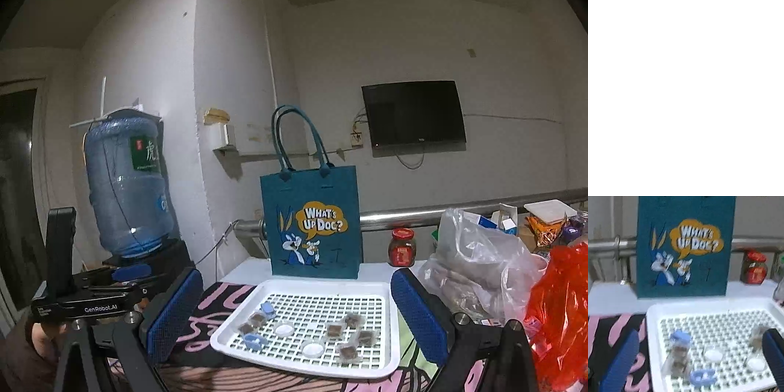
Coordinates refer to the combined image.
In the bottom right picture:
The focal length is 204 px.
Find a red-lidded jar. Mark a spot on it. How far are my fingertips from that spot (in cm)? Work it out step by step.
Where the fingertips would meet: pixel (700, 329), depth: about 13.1 cm
Red-lidded jar: pixel (754, 267), depth: about 64.8 cm
Ahead = object depth - fingertip depth = 64.8 - 13.1 = 51.7 cm
Right of the fingertips: about 17.6 cm
Down from the fingertips: about -6.4 cm
Straight-line distance = sqrt(ahead^2 + right^2 + down^2) = sqrt(51.7^2 + 17.6^2 + (-6.4)^2) = 55.0 cm
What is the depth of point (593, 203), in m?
0.627
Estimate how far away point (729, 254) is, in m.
0.567
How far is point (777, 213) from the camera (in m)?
1.832
